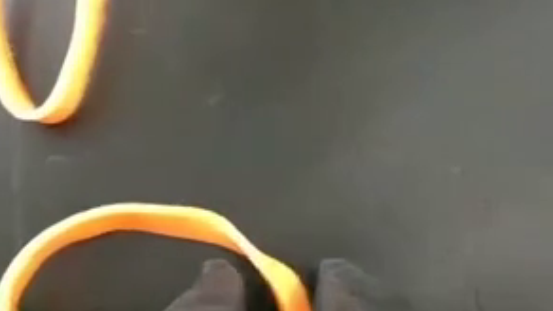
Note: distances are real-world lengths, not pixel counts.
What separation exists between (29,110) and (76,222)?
2.4 centimetres

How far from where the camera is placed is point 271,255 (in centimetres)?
10.8

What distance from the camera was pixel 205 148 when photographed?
11.2cm

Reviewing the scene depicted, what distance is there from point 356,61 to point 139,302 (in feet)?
0.192

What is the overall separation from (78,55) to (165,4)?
1.9 centimetres

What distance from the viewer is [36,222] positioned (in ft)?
0.364

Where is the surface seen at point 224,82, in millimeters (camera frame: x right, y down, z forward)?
(-10, -13, 114)

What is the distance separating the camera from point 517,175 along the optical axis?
0.355 feet

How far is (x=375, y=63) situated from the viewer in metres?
0.113

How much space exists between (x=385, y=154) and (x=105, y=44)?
0.186 ft

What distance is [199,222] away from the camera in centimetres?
10.5

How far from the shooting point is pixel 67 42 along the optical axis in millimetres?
116

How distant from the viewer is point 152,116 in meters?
0.114

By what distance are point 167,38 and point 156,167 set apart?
0.082 feet

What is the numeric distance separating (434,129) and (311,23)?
0.097 feet

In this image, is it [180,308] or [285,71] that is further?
[285,71]

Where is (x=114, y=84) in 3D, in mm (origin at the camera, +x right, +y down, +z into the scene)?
(-31, -13, 115)

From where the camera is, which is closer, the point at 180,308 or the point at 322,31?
the point at 180,308

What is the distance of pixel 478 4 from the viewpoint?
0.114 metres

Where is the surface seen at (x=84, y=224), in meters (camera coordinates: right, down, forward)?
(-0.034, 0.012, 0.105)
